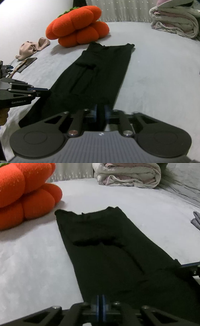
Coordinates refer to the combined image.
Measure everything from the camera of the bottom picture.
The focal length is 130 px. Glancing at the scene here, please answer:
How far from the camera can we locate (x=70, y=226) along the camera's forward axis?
13.09 inches

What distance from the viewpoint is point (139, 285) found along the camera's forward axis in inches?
7.65

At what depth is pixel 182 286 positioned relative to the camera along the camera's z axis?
0.185 m

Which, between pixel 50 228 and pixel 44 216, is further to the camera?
pixel 44 216

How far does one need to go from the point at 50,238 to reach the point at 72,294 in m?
0.179

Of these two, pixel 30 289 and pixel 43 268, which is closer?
pixel 30 289

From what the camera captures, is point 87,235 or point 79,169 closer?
point 87,235

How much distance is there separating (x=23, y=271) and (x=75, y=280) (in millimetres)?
109

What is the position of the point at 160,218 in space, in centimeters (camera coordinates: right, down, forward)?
(22.1, -10.4, 44.8)

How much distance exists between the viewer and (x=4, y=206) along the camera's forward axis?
0.332m

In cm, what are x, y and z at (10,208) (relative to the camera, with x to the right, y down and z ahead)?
(-28.2, -12.6, 34.4)

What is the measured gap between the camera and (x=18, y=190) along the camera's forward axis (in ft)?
1.000

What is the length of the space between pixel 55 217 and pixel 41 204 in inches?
2.68

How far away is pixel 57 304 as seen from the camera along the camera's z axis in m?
0.168

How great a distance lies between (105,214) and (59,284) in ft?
0.887

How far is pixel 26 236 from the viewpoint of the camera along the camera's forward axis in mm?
325

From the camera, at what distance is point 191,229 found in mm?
393
